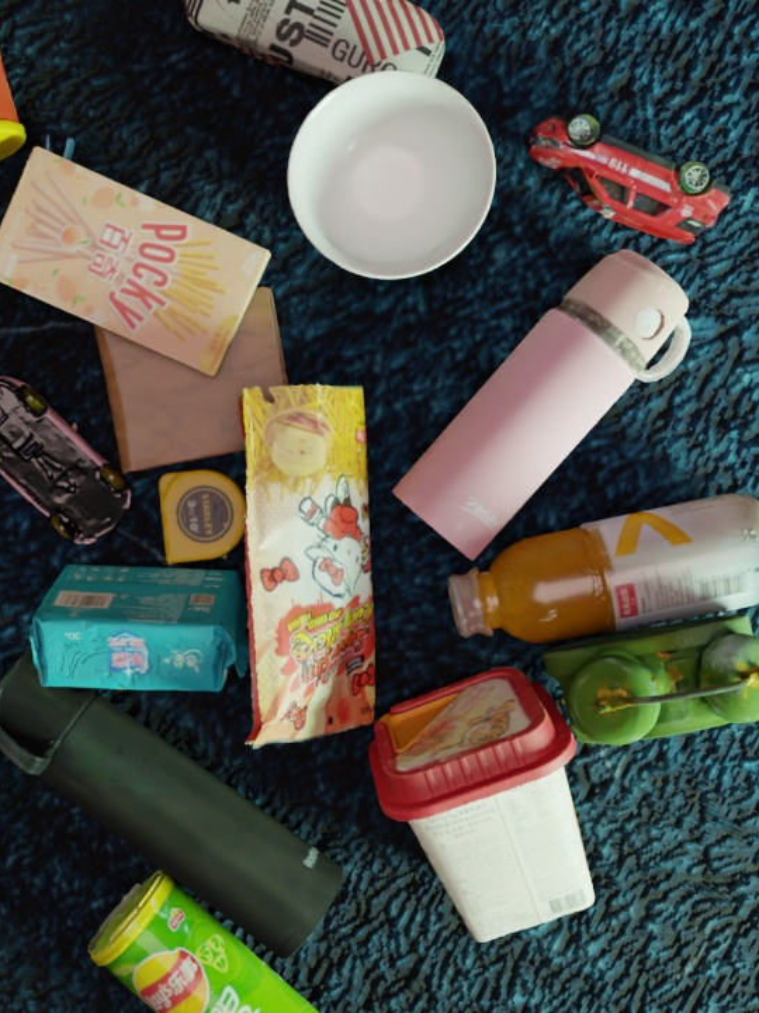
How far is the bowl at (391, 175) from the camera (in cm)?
77.0
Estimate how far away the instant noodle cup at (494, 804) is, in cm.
77.2
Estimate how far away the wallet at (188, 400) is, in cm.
81.3
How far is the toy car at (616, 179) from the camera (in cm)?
76.2
